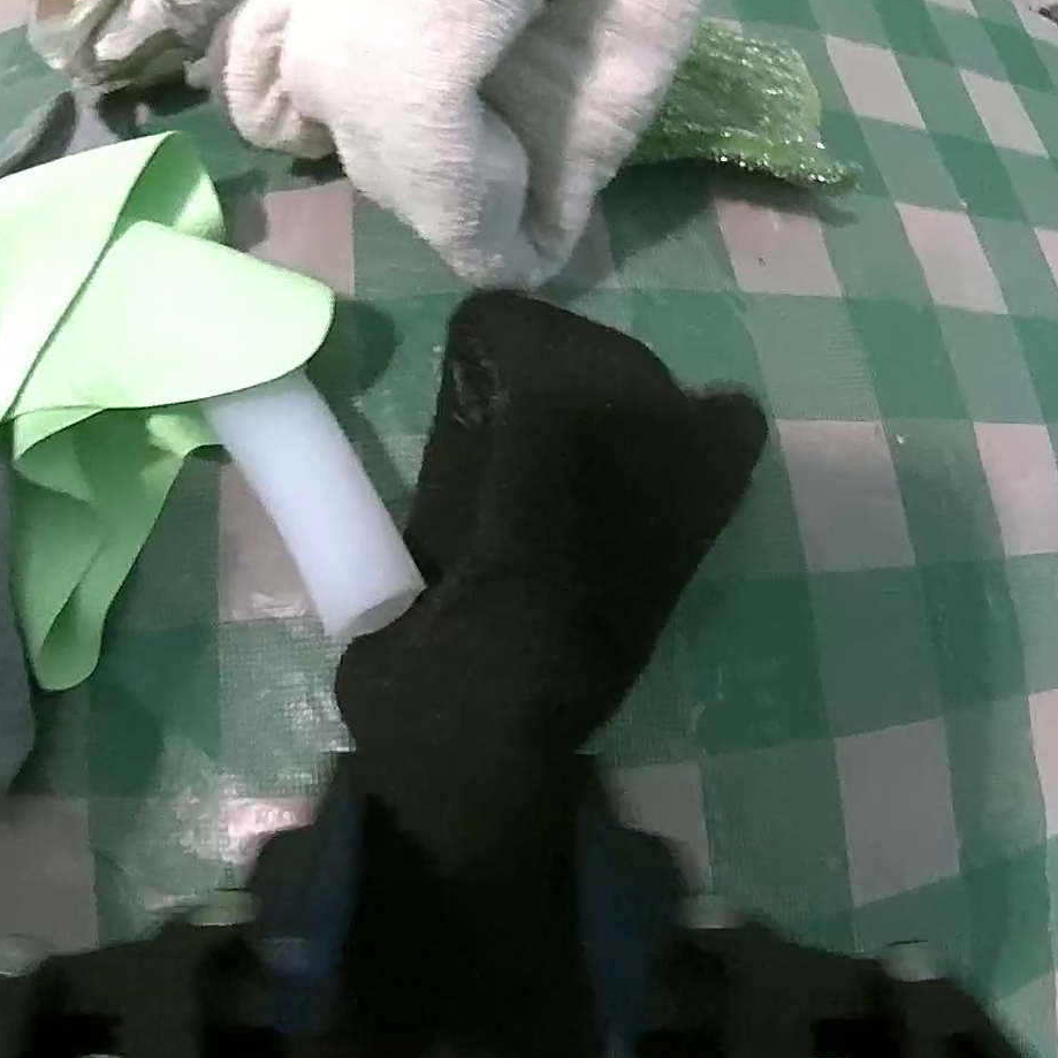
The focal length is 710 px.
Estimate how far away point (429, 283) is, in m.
0.15
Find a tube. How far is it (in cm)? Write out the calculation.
Location: (324, 511)
Endpoints: (275, 525), (367, 473)
Apparent size = sqrt((367 - 275)**2 + (525 - 473)**2) = 106 px
Actual size ~ 1.9 cm
Depth = focal length * actual size / apparent size = 710 * 1.9 / 106 = 12.7 cm
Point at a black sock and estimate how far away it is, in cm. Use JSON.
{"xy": [554, 546], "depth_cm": 10.7}
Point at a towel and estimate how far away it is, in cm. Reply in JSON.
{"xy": [485, 51], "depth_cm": 8.0}
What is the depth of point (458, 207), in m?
0.10
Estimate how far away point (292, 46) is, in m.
0.10
